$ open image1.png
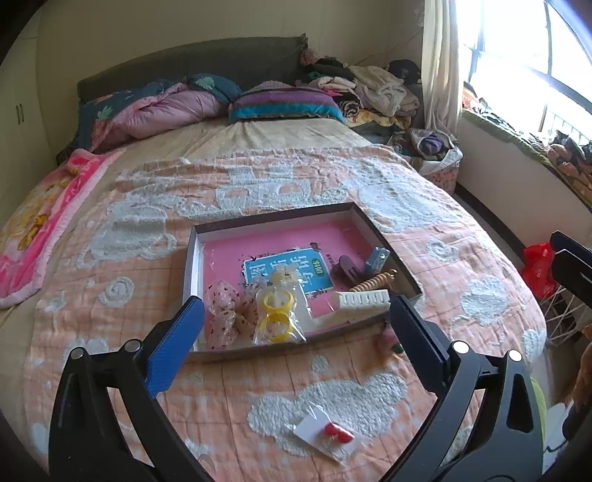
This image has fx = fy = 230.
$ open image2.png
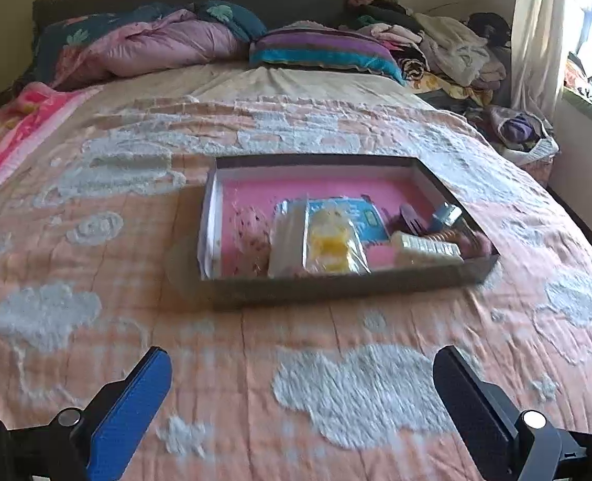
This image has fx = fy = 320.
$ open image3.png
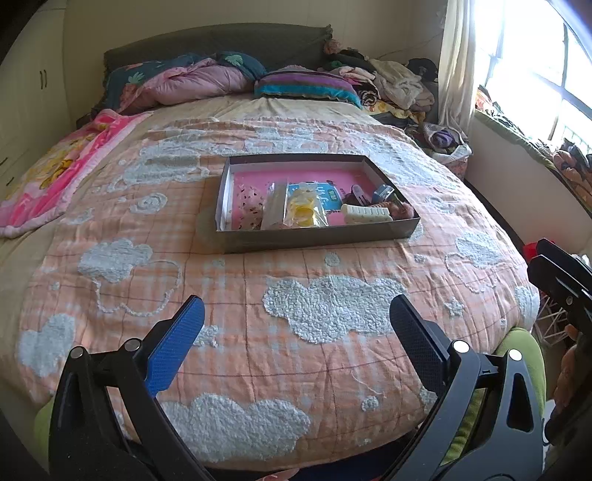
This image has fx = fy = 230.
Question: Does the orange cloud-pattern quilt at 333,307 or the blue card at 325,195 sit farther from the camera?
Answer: blue card

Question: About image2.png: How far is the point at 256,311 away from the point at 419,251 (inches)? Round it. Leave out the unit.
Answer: 6

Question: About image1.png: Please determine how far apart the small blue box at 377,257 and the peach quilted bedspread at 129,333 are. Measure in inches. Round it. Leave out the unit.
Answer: 15

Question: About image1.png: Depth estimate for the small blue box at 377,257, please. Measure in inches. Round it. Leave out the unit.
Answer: 13

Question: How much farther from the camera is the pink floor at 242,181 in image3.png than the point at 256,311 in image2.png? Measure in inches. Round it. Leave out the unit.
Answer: 6

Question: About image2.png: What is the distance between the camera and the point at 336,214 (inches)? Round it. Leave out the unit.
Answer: 14

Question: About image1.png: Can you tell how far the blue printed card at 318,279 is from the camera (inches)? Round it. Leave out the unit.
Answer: 13

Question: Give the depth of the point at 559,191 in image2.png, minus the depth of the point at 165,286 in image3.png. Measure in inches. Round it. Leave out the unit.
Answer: 45

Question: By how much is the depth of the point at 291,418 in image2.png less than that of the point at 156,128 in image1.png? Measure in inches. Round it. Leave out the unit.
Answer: 30

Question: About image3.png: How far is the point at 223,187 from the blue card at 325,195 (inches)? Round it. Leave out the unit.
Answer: 7

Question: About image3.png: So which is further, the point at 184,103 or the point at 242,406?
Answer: point at 184,103

